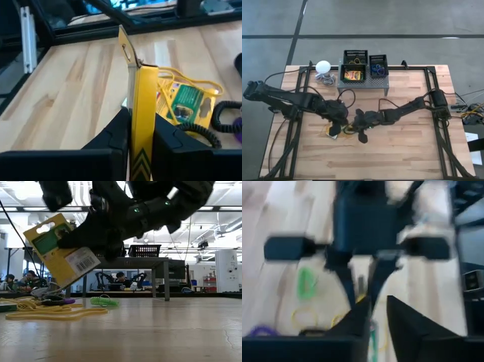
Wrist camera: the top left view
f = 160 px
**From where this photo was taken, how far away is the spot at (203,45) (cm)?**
30.9cm

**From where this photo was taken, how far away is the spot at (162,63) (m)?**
0.297m

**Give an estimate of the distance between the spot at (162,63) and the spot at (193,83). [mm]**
74mm

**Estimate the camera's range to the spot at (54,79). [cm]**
33.4cm

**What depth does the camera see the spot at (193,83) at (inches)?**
9.5in

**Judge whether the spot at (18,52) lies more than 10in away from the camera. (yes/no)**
yes

